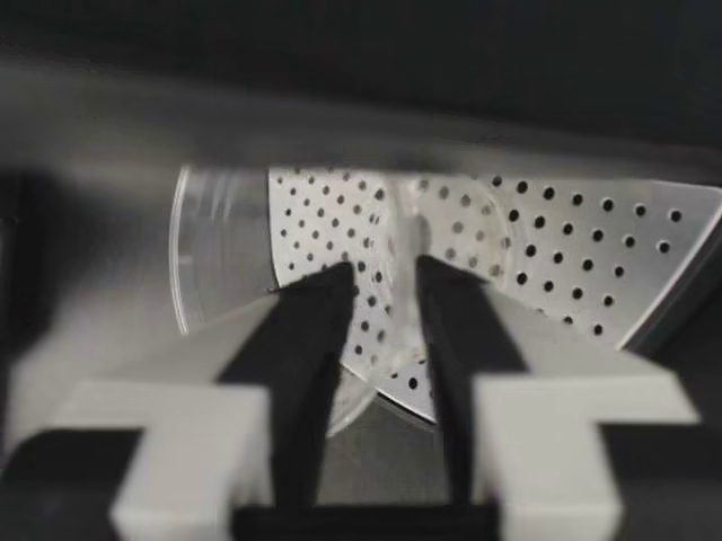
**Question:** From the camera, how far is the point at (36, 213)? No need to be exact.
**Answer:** Around 0.53 m

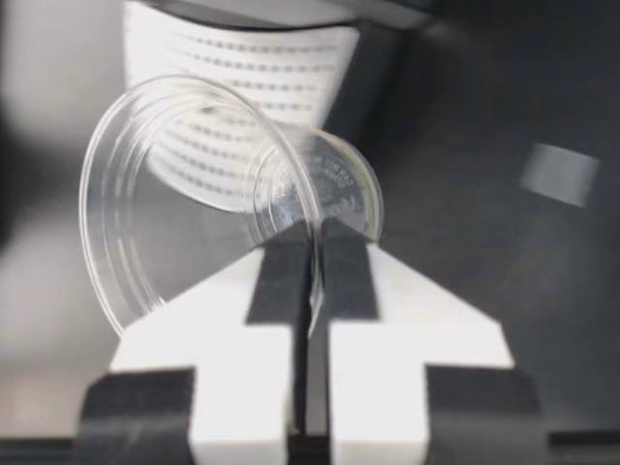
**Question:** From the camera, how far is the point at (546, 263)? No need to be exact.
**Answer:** Around 0.23 m

